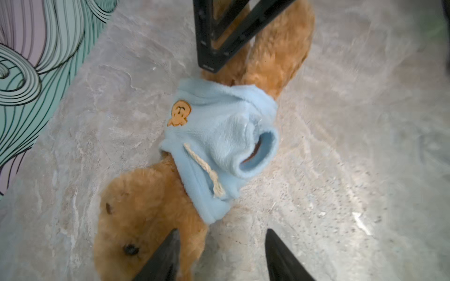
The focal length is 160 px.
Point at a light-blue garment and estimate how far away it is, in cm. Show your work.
Location: (230, 119)
Endpoints: (198, 212), (237, 86)
Size in the image = √((237 - 198)² + (212 - 86)²) = 132 px
True size ≈ 11.3 cm
Depth = focal length × true size / size in the image = 160 × 11.3 / 132 = 13.7 cm
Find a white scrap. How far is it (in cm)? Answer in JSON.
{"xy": [357, 215], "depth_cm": 17.0}
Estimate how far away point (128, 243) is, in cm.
12.4
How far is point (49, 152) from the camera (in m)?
0.343
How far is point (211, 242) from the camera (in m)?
0.200
